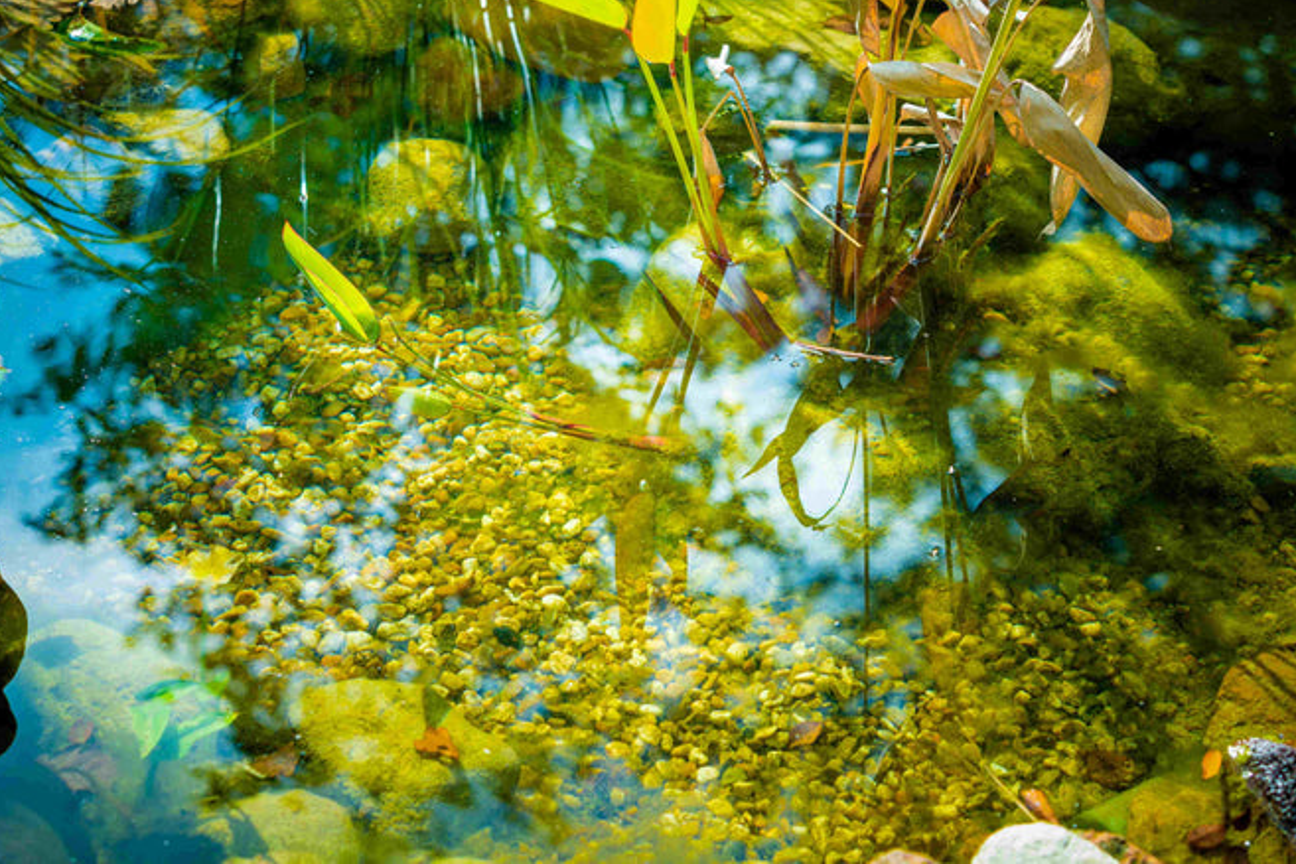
Measured end to end, the algae-covered rock at x=1107, y=314 is approximately 0.35m.
The estimated distance from the algae-covered rock at x=1107, y=314 to the thin green stalk at x=979, y=101 is 0.45m.
Of the algae-covered rock at x=1107, y=314 and the thin green stalk at x=979, y=101, the one with the larger depth is the algae-covered rock.
